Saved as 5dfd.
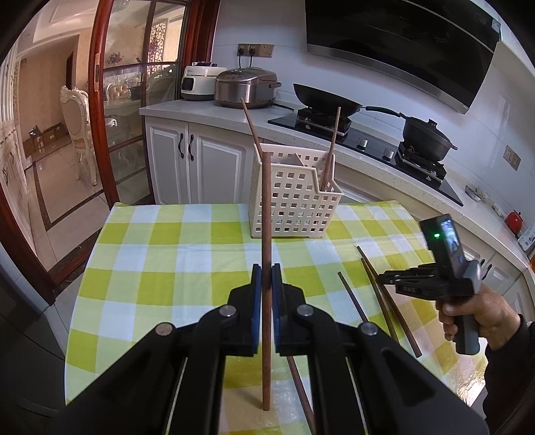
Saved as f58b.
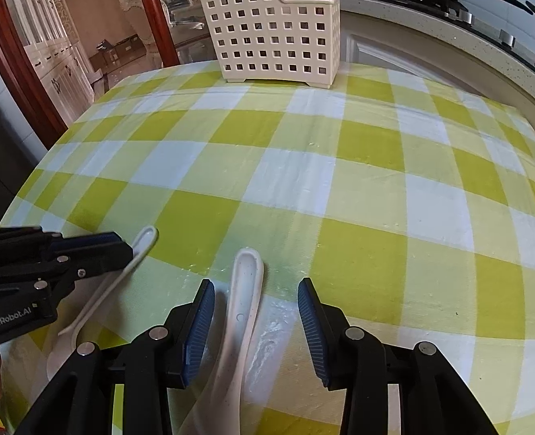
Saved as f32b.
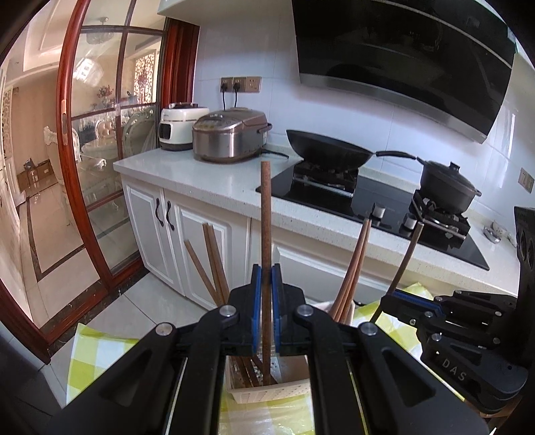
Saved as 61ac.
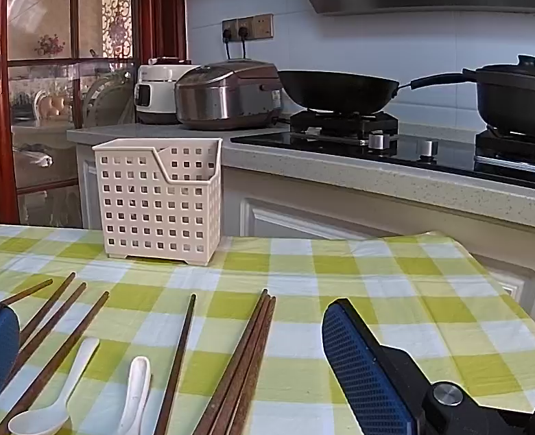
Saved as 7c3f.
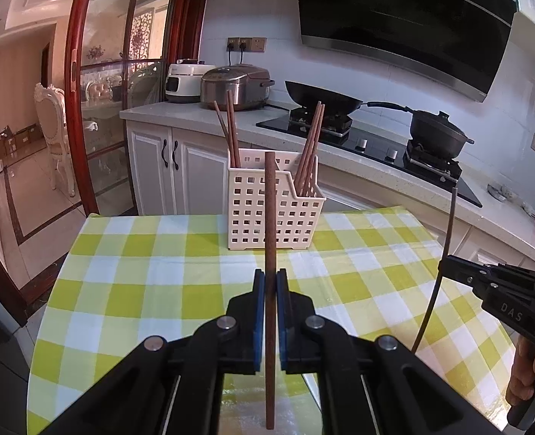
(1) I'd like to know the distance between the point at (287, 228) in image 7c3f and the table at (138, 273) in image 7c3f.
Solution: 24.5 cm.
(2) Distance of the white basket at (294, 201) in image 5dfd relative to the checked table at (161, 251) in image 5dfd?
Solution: 23.7 cm.
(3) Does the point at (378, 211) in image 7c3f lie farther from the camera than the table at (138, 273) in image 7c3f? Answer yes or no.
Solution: Yes.
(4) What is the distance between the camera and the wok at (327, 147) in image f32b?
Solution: 54.3 cm.
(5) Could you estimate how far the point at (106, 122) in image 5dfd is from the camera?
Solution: 82.4 cm.
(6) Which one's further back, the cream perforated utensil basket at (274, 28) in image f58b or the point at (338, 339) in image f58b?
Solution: The cream perforated utensil basket at (274, 28) in image f58b.
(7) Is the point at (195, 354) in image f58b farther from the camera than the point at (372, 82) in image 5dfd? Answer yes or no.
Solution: No.
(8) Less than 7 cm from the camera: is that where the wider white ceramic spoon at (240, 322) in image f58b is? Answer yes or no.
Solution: No.
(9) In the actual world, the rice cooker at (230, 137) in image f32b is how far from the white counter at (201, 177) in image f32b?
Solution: 20.5 cm.
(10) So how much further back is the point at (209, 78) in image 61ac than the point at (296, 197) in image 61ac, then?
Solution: 35.7 cm.
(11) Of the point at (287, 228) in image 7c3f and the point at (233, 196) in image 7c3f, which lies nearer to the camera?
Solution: The point at (233, 196) in image 7c3f.
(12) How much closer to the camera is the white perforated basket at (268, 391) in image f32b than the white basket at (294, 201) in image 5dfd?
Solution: 18.4 cm.
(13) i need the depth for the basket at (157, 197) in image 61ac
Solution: 49.6 cm.
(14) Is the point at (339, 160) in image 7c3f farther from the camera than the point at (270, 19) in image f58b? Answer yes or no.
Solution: Yes.
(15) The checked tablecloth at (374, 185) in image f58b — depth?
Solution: 16.6 cm.
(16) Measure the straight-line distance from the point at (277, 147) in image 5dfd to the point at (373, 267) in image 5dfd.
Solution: 28.4 cm.
